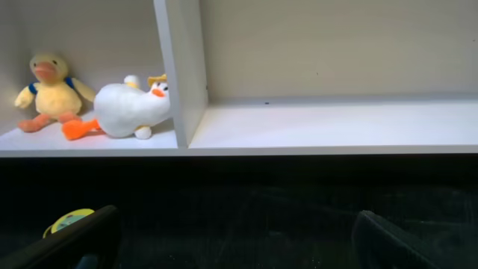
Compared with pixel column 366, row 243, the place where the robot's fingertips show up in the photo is higher.
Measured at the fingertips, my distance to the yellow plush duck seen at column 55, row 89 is 43.8 cm.
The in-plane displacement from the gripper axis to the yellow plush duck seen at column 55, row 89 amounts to 30.6 cm left and 4.7 cm down.
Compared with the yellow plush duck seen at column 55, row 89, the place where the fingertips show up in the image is lower.
